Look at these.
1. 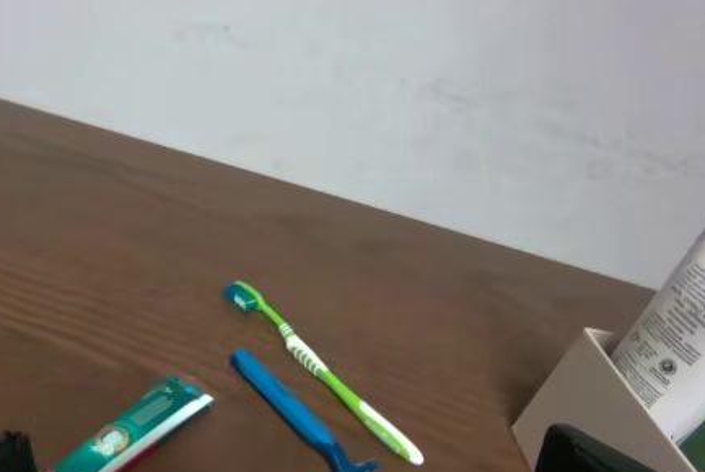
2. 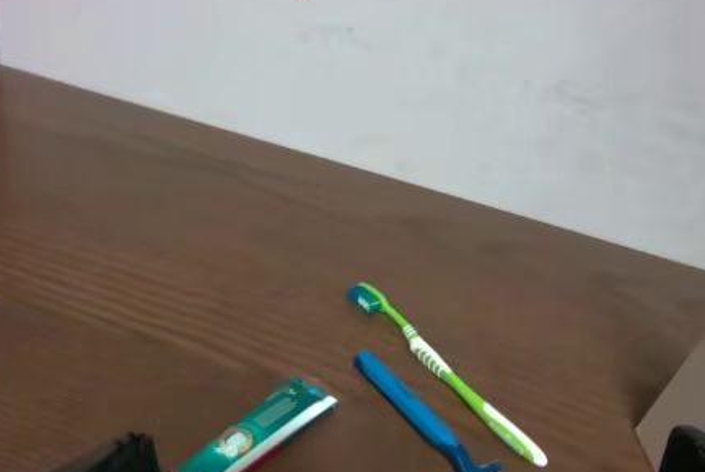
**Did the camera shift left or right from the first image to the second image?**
Left

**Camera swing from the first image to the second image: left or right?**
Left

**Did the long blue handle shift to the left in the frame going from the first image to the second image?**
No

